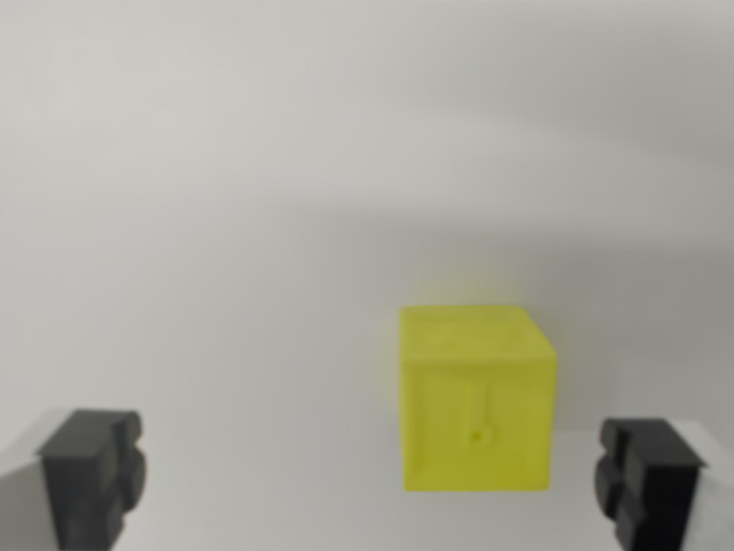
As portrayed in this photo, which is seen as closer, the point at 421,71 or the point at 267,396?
the point at 421,71

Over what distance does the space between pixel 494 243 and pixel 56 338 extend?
19.2 cm

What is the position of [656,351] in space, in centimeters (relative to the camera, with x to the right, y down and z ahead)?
(12.1, 3.2, 25.2)

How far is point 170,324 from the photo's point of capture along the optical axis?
0.828 ft

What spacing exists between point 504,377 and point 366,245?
79mm

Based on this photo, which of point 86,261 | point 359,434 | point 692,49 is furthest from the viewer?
point 359,434

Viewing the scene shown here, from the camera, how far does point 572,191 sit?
0.233 m

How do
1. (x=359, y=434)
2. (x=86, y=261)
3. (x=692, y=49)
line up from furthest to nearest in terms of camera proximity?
(x=359, y=434)
(x=86, y=261)
(x=692, y=49)

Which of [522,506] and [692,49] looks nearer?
[692,49]

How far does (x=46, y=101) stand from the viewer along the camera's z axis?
22.6 cm

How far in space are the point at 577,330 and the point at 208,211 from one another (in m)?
0.163

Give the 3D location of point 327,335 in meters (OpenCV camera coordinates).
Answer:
(-0.021, 0.026, 0.254)

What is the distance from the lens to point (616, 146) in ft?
0.748

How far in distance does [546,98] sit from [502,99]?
0.054 feet

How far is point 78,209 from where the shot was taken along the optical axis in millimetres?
238

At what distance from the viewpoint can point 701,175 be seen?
0.757ft

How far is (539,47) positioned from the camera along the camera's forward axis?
0.714ft

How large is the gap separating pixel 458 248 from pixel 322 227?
57mm

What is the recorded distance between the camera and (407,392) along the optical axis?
205 millimetres

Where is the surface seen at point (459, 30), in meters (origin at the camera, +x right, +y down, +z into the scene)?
(0.031, -0.091, 0.216)

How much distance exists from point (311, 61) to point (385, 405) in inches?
5.84

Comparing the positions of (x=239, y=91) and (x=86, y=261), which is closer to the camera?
(x=239, y=91)

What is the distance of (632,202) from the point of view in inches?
9.23
